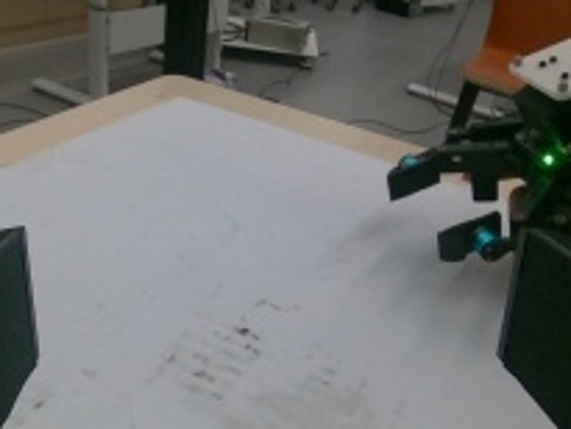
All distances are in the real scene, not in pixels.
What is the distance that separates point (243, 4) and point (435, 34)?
1271 millimetres

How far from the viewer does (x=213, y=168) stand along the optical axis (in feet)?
1.78

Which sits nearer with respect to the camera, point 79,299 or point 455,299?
point 79,299

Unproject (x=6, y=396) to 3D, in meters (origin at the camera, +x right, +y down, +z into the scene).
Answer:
(-0.042, 0.027, 0.084)

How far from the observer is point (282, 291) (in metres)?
0.40

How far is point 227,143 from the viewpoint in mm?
595

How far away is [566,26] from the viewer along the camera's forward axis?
202.8 cm

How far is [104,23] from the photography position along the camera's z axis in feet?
7.02

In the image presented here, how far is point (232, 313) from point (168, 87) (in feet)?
1.51

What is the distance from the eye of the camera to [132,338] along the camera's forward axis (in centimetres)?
33.7

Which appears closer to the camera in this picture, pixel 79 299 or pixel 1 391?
pixel 1 391

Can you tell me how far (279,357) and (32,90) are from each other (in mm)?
2370

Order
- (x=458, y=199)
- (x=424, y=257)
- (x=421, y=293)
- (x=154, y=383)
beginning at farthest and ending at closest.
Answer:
(x=458, y=199) → (x=424, y=257) → (x=421, y=293) → (x=154, y=383)

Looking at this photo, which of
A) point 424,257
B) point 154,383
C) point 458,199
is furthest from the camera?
point 458,199

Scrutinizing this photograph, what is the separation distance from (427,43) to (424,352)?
12.358 feet

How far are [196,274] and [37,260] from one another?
10.6 cm

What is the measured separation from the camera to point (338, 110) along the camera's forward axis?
2641 mm

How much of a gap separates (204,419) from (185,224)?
0.615 feet

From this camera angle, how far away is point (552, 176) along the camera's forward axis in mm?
395

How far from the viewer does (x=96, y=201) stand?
462mm

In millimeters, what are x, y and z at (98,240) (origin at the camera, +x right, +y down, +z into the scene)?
(-132, 19, 415)

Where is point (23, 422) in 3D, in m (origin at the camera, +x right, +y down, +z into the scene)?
(-0.126, 0.100, 0.274)

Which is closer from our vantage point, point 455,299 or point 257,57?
point 455,299
